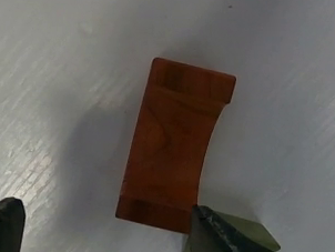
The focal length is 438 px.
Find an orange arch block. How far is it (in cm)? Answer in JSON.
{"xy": [174, 145], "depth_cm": 16.7}
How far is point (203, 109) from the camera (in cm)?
16.0
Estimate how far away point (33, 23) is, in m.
0.178
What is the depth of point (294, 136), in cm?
18.2
